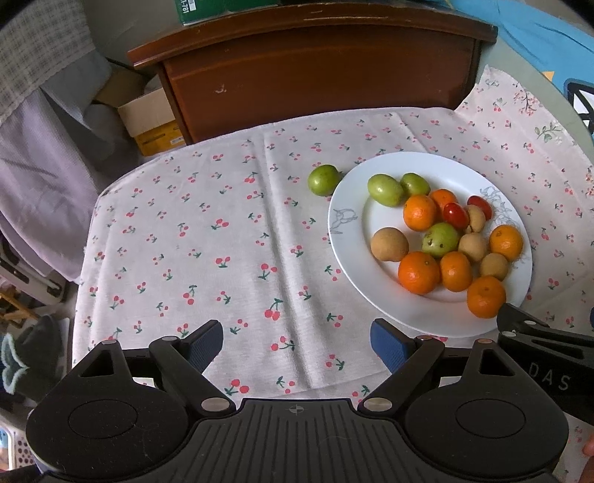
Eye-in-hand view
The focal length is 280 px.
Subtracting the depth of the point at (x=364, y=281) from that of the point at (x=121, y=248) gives 0.059 m.
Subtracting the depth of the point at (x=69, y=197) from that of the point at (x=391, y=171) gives -0.123 m.
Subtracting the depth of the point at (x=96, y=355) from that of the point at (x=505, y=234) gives 0.116 m.
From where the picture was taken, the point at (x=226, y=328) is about 0.208 m away.
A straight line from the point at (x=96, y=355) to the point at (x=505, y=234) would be 0.280 m long.
